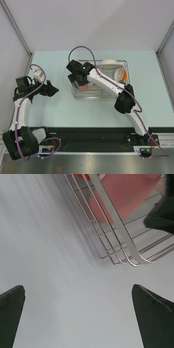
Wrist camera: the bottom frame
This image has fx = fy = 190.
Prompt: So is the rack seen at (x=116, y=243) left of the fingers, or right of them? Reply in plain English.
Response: For the rack seen at (x=116, y=243), it's right.

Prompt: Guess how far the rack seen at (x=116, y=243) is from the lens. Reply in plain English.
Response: Close to 36 cm.

